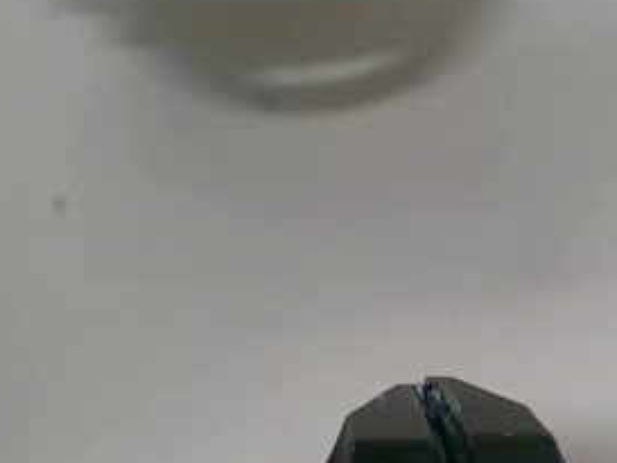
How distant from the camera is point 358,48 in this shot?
0.14m

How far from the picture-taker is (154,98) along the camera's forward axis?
5.36 inches

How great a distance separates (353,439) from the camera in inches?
2.87

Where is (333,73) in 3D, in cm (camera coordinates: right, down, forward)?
(0.4, -2.3, 13.5)

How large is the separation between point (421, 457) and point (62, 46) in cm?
9.5

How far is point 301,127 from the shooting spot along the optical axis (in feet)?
0.44

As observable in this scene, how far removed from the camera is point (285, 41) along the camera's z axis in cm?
13.7

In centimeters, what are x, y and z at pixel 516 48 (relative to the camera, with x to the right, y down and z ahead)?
(3.0, -2.6, 13.2)

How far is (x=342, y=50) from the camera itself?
0.445ft

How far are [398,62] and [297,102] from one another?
0.02 meters

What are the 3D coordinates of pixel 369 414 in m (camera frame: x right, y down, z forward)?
(0.006, 0.017, 0.080)

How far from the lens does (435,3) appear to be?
0.441 ft

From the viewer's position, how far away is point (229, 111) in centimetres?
13.5

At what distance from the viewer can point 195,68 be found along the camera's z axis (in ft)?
0.45
